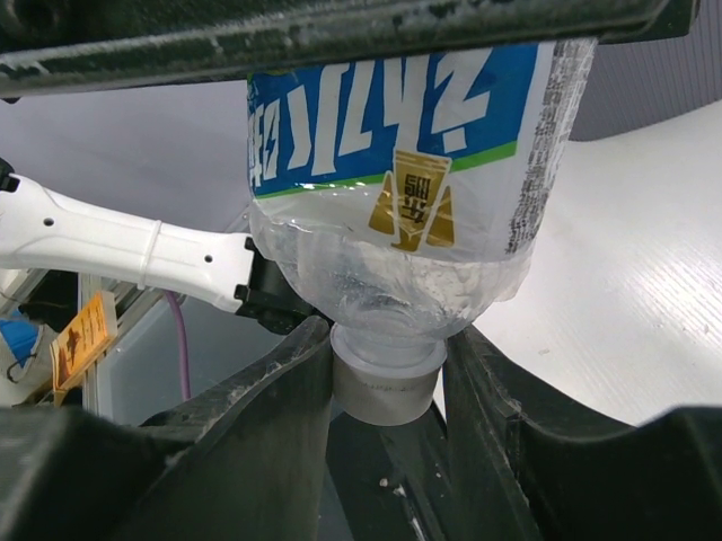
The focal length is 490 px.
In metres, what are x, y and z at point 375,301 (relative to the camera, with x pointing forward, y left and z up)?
(0.099, -0.003, -0.006)

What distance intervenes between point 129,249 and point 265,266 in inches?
4.35

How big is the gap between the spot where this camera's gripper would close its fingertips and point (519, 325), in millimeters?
314

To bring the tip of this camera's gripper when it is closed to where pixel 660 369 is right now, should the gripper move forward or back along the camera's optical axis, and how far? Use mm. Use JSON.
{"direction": "forward", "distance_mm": 198}

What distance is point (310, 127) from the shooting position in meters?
0.09

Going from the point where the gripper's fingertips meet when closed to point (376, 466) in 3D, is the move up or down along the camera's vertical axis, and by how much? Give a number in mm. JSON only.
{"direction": "down", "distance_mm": 172}

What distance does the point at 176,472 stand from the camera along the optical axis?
0.05 meters

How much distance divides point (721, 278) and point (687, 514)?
15.57 inches

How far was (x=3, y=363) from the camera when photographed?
2.56 m

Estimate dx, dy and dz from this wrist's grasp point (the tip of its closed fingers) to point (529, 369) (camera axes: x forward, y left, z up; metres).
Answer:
(0.263, -0.138, -0.068)

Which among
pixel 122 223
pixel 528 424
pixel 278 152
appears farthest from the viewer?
pixel 122 223

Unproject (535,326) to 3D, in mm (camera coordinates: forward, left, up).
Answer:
(421, -155, -49)

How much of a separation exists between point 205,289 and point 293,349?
13.10 inches

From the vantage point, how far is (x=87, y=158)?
0.66m

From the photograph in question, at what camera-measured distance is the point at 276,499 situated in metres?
0.08

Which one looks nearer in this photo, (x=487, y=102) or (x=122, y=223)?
(x=487, y=102)

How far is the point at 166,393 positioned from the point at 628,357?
642 millimetres

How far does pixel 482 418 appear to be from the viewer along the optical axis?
0.09m

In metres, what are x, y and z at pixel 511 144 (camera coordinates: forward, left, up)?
(0.077, -0.024, 0.020)

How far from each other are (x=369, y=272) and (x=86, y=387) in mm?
987

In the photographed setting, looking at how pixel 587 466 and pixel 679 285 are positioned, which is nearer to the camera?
pixel 587 466

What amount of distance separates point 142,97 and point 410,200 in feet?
2.09

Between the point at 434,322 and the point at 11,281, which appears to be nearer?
the point at 434,322

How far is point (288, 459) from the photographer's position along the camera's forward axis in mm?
91

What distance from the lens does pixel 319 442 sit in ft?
0.41

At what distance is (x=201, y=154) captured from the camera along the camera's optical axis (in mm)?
704

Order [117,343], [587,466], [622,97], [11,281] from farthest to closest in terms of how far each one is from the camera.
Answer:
[11,281] → [117,343] → [622,97] → [587,466]
